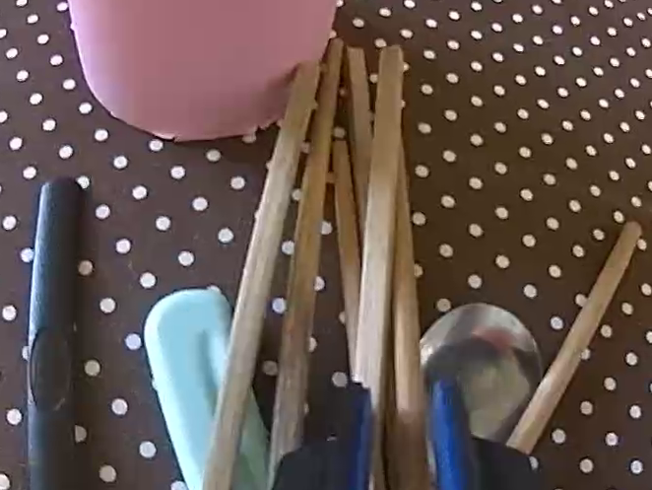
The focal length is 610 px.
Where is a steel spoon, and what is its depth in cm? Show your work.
Pixel: (480, 369)
Edges: (440, 318), (525, 407)
Apparent size = √((525 - 440)² + (407 - 318)²) = 123 px
Real size ≈ 3.1 cm
Distance from the camera = focal length · real size / apparent size = 610 · 3.1 / 123 = 15.4 cm
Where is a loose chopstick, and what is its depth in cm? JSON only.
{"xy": [574, 339], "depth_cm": 15.7}
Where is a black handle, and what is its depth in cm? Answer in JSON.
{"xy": [52, 339], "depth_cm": 12.3}
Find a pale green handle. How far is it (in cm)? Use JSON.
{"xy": [196, 369], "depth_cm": 12.6}
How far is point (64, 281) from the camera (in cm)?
13.1
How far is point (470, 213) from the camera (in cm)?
17.3
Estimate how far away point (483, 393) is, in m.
0.140
